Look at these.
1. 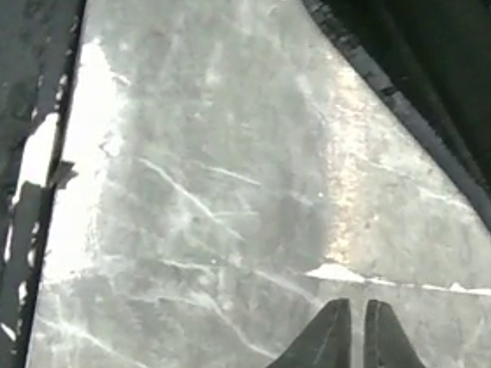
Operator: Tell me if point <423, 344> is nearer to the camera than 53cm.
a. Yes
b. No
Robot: a
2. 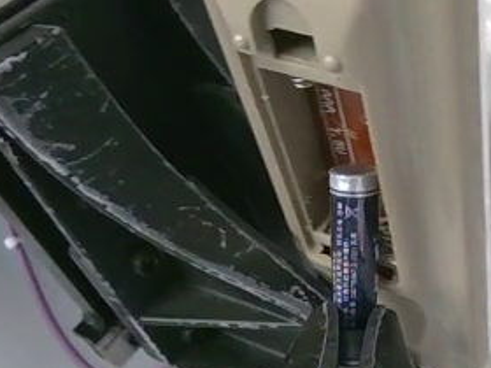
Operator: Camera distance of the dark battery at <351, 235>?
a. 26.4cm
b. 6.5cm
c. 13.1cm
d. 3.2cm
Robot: c
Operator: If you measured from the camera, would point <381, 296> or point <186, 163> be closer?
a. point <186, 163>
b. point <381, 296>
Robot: b
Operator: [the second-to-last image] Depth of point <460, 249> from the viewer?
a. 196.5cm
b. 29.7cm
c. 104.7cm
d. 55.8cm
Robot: b
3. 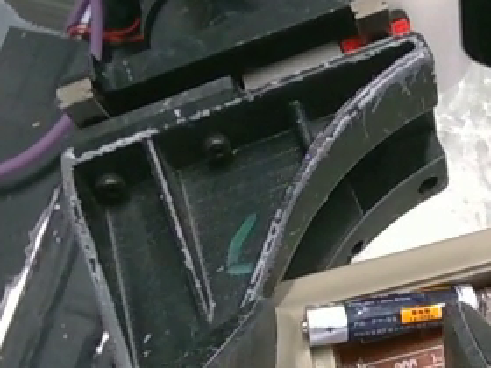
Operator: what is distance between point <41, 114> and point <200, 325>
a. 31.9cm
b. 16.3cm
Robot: a
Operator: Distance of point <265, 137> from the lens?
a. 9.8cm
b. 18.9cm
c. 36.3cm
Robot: b
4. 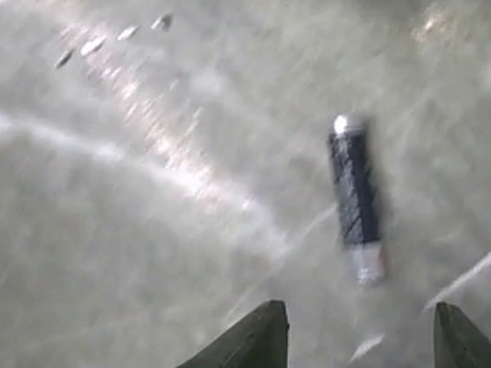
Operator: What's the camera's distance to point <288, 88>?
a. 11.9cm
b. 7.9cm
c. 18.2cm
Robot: c
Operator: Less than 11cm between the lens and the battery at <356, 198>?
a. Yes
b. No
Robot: b
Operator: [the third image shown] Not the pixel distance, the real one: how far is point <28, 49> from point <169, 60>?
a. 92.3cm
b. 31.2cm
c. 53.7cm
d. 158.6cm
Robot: b
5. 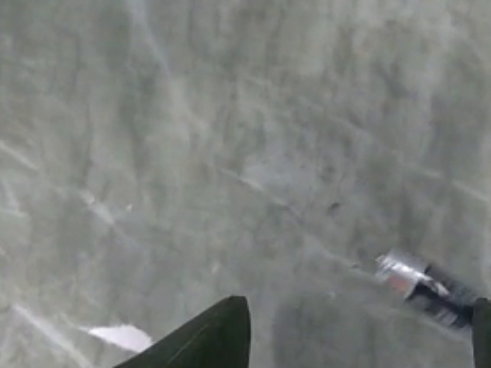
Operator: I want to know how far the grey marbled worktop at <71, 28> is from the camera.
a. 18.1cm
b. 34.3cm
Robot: a
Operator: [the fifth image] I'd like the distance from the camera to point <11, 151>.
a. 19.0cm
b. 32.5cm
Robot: a
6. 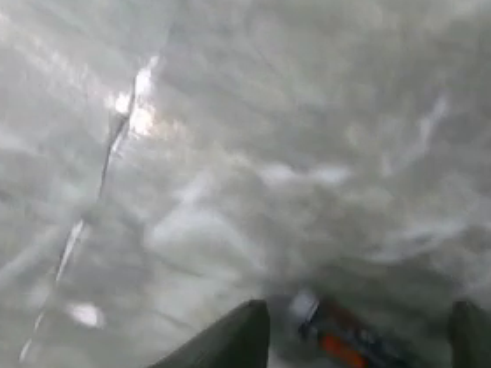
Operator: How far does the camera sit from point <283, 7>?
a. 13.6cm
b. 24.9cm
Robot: a
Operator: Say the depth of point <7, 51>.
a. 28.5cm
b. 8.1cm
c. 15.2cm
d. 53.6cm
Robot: c
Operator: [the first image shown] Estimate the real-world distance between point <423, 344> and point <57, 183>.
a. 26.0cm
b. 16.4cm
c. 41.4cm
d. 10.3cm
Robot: b
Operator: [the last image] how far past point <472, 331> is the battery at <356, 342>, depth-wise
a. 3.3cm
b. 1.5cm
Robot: a
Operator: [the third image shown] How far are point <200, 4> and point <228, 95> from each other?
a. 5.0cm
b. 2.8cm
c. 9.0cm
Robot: a
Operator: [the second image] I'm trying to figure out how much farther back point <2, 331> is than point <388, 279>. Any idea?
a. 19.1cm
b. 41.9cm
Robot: b
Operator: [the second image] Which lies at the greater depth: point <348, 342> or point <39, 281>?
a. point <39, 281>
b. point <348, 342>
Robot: a
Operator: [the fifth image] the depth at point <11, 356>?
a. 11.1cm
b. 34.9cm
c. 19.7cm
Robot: c
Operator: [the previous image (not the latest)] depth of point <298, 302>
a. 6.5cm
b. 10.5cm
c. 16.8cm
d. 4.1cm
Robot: c
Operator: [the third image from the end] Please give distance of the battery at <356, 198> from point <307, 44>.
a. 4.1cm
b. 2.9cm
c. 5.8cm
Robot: a
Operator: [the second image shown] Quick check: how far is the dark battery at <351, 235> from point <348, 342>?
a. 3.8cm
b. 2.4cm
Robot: b
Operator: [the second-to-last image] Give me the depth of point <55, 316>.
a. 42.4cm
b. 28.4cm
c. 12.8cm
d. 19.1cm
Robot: d
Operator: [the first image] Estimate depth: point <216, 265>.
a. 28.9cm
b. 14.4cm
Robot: a
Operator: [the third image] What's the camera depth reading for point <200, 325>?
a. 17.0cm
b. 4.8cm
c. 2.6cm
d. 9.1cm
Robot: a
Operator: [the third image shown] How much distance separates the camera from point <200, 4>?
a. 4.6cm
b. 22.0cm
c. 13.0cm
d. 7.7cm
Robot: b
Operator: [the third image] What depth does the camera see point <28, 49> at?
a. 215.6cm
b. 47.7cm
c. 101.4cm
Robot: b
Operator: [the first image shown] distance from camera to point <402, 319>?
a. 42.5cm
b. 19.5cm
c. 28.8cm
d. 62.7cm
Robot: c
